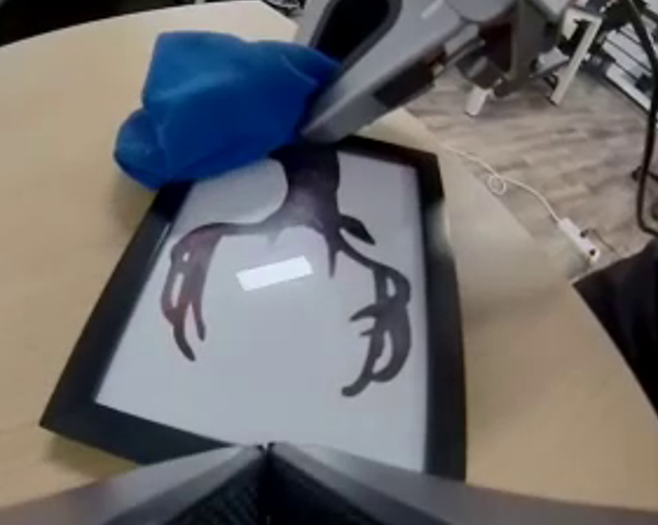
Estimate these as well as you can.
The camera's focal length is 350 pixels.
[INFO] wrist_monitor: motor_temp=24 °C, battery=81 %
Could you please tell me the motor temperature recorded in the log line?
The recorded motor temperature is 24 °C.
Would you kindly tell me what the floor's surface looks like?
The floor has a greyish wood-plank pattern.
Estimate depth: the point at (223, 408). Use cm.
11.5 cm.
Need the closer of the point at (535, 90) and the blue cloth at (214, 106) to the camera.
The blue cloth at (214, 106).
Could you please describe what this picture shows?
A grey robotic gripper is holding a blue cloth against a black-framed picture of a dark antlered silhouette, which lies on a light wooden table.
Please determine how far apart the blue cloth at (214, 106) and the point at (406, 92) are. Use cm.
9.5 cm.
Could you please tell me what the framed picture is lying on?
A light wooden table.
